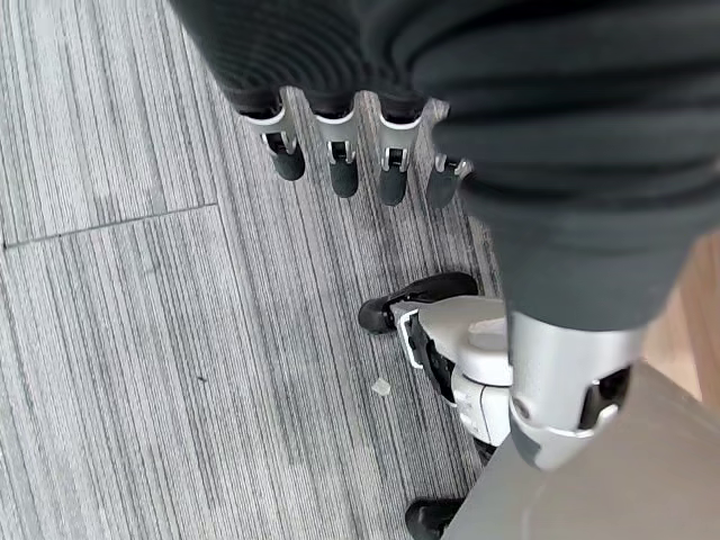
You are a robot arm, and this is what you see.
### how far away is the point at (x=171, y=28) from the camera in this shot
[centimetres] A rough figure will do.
It's roughly 53cm from the lens.

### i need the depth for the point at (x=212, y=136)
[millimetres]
The camera is 530mm from the point at (x=212, y=136).

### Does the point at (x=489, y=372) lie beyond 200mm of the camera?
Yes.

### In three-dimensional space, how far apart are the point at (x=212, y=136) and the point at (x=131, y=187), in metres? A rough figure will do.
Just about 0.14m.

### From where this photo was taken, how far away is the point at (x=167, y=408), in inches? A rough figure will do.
I'd estimate 21in.

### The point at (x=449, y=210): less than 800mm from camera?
Yes.

